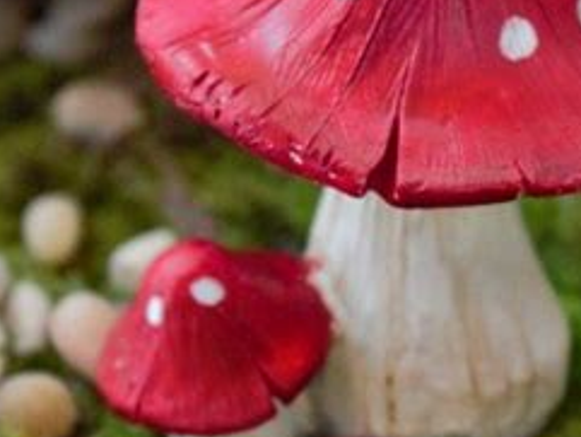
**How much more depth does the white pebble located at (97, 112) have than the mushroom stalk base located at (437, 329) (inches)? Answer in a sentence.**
The white pebble located at (97, 112) sits deeper in the scene than the mushroom stalk base located at (437, 329), by 3.1 inches.

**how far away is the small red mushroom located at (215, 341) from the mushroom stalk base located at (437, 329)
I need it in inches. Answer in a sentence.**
The small red mushroom located at (215, 341) lies at a distance from the mushroom stalk base located at (437, 329) of about 1.5 inches.

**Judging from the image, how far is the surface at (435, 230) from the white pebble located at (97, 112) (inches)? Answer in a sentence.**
The distance of the surface at (435, 230) from the white pebble located at (97, 112) is about 4.1 inches.

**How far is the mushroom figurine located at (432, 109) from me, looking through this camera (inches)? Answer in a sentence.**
Looking through the camera, the mushroom figurine located at (432, 109) is about 16.7 inches away.

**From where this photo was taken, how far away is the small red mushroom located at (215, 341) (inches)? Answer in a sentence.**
The photo places the small red mushroom located at (215, 341) at a depth of 17.7 inches.

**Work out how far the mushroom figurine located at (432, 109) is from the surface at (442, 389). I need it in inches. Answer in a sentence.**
The distance from the mushroom figurine located at (432, 109) to the surface at (442, 389) is 2.4 inches.

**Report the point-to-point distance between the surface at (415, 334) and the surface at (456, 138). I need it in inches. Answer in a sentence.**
The direct distance between the surface at (415, 334) and the surface at (456, 138) works out to 2.2 inches.

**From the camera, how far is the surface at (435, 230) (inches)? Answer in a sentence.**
The estimated depth of the surface at (435, 230) from the camera is 18.3 inches.

